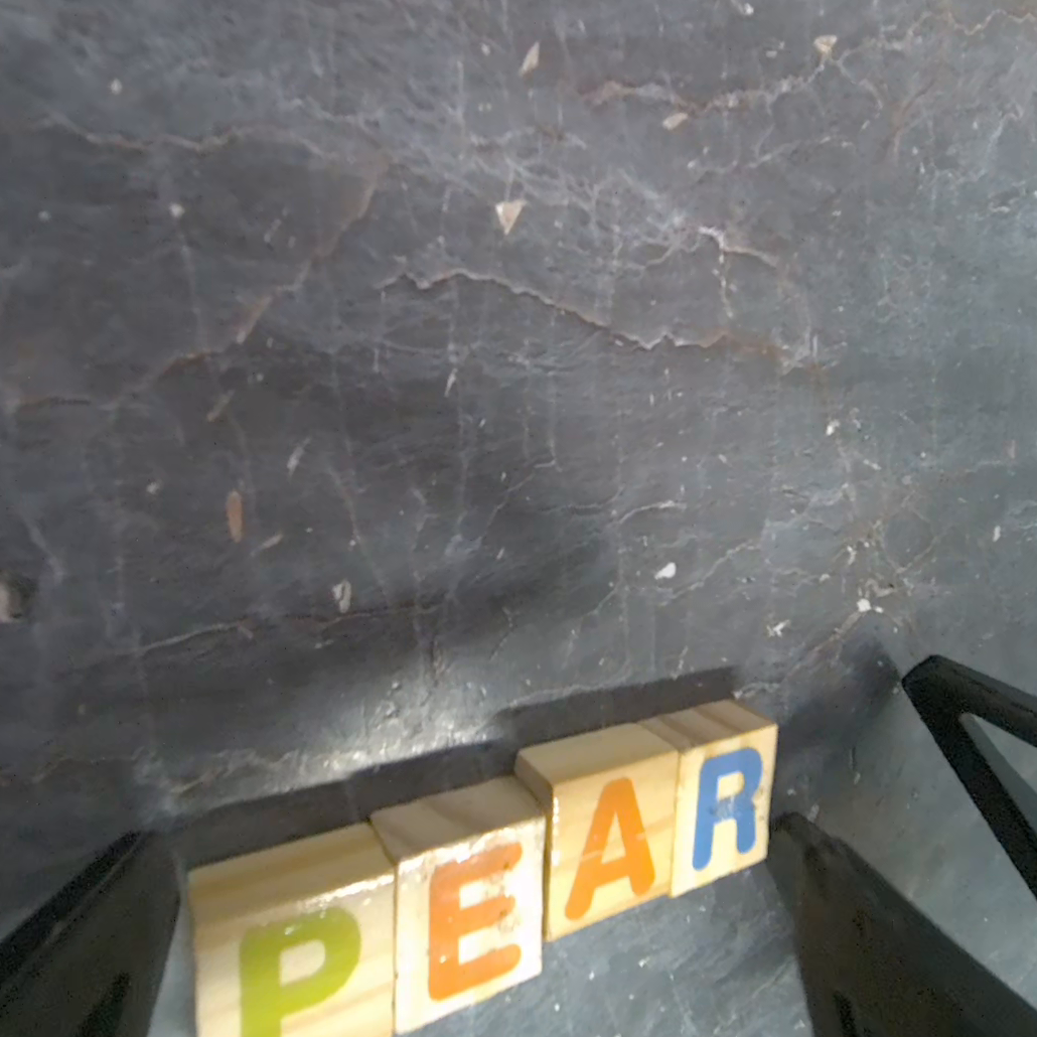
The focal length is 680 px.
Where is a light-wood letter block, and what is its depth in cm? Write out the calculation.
Location: (291, 907)
Opposite edges: (197, 974), (394, 964)
Size in the image = sqrt((394 - 197)^2 + (974 - 964)^2) = 197 px
Real size ≈ 3.0 cm
Distance = focal length * real size / size in the image = 680 * 3.0 / 197 = 10.4 cm
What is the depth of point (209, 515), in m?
0.102
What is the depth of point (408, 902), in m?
0.109
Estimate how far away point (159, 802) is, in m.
0.104
